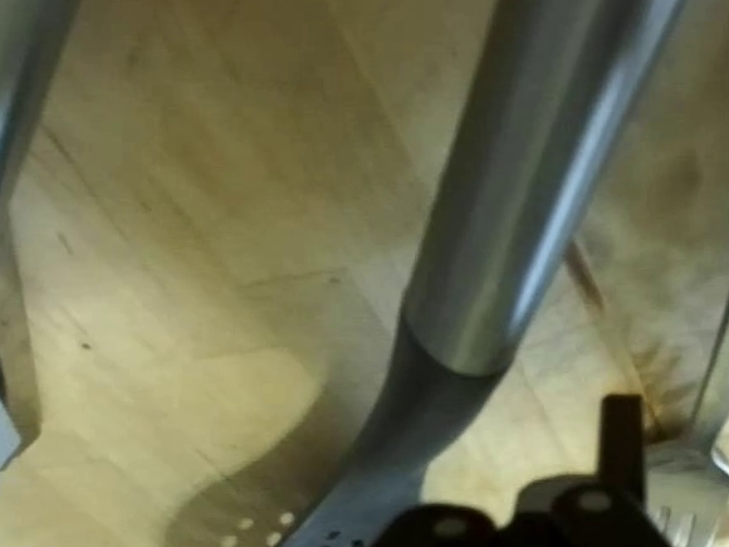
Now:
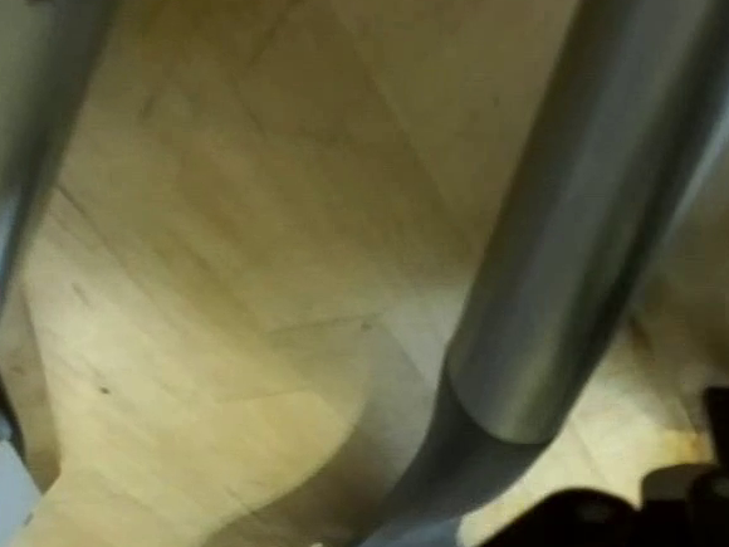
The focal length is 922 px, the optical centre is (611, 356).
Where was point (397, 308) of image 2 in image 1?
[364, 262]
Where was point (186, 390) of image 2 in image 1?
[163, 345]
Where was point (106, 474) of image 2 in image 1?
[85, 437]
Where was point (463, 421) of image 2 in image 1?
[418, 358]
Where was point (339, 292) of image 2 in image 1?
[309, 244]
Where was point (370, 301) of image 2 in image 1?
[337, 253]
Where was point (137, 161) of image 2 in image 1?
[122, 110]
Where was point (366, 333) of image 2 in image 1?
[333, 287]
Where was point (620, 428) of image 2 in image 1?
[575, 389]
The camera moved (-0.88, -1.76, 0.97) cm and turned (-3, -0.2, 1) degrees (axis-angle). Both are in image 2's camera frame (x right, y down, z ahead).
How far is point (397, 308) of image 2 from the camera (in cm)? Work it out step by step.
Same point in image 1: (364, 262)
Lens distortion: small
Without the rotation = (364, 262) rotated by (3, 0.2, -1) degrees = (364, 217)
Disparity in y = 217 - 308 = -91 px
Pixels from centre = 217 - 356 = -139 px
Depth = (focal length * move down - pixels from centre * move ahead) / disparity = (922 * (-1.76) - (-139) * 0.97) / (-91) = (-1622.72 - (-134.83)) / (-91) = -1487.89 / (-91) = 16.4 cm
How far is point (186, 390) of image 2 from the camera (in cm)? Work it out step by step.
Same point in image 1: (163, 345)
Lens distortion: small
Without the rotation = (163, 345) rotated by (3, 0.2, -1) degrees = (166, 305)
Disparity in y = 305 - 390 = -85 px
Pixels from centre = 305 - 356 = -51 px
Depth = (focal length * move down - pixels from centre * move ahead) / disparity = (922 * (-1.76) - (-51) * 0.97) / (-85) = (-1622.72 - (-49.47)) / (-85) = -1573.25 / (-85) = 18.5 cm
